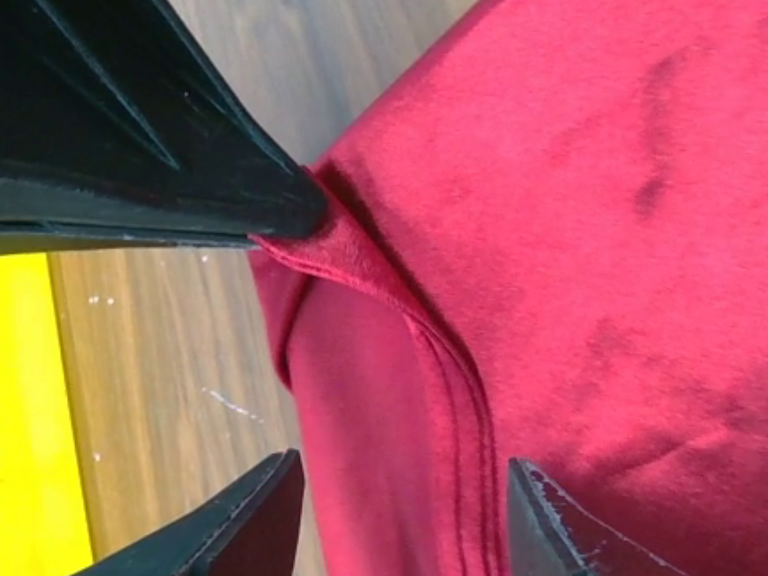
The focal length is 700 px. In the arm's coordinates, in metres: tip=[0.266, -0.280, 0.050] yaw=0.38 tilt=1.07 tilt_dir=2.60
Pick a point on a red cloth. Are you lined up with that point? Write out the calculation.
Red cloth: at (649, 248)
Going straight down, the gripper lands at: (485, 457)
Offset right in the image ≈ 0.038 m
Offset up in the image ≈ 0.047 m
Image right, in the arm's axes = (cos(yaw), sin(yaw)) = (cos(0.38), sin(0.38)) = (0.929, 0.371)
Image up, in the arm's axes = (-sin(yaw), cos(yaw)) = (-0.371, 0.929)
Move = offset right * image right + offset up * image up = 0.038 * (0.929, 0.371) + 0.047 * (-0.371, 0.929) = (0.018, 0.058) m
Goal = tip + move = (0.266, -0.280) + (0.018, 0.058) = (0.284, -0.222) m
Distance to move = sqrt(0.018^2 + 0.058^2) = 0.061 m
Lined up (within 0.02 m)? 0.061 >= 0.02, so no
